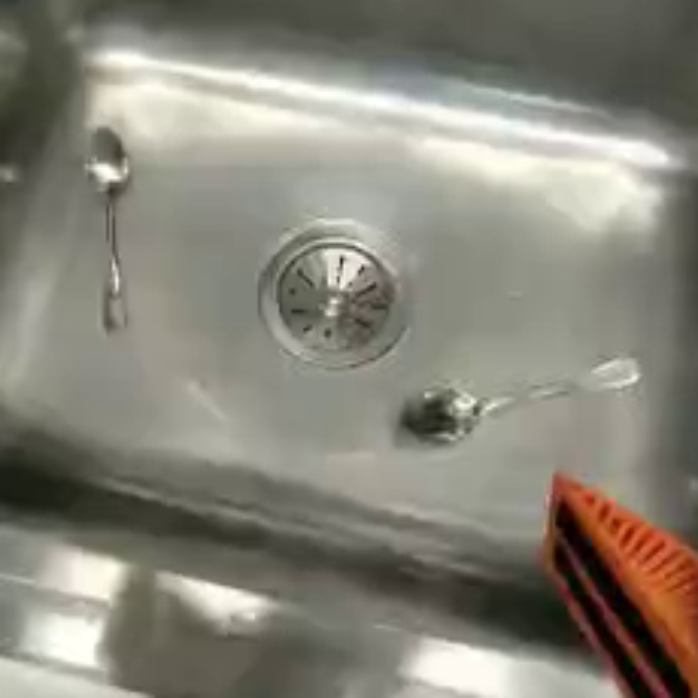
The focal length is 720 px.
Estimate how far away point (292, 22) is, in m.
0.540
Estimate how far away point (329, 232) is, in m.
0.563
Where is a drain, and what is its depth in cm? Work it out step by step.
Pixel: (332, 295)
Endpoints: (303, 235), (358, 363)
Size in the image = sqrt((358 - 303)**2 + (363 - 235)**2) = 139 px
True size ~ 10.8 cm
Distance = focal length * true size / size in the image = 720 * 10.8 / 139 = 55.9 cm
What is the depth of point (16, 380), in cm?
53.5
